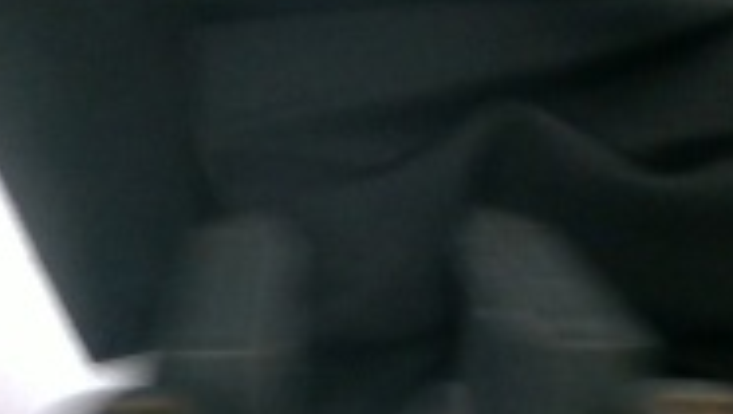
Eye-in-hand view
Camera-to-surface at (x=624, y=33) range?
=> 138 mm
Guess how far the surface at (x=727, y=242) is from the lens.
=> 120 mm
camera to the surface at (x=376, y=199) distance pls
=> 126 mm
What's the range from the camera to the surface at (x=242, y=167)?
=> 130 mm
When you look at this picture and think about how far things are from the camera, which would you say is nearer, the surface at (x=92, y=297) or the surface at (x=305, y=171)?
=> the surface at (x=92, y=297)
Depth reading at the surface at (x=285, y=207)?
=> 127 mm
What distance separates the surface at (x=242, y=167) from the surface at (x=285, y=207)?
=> 10 mm
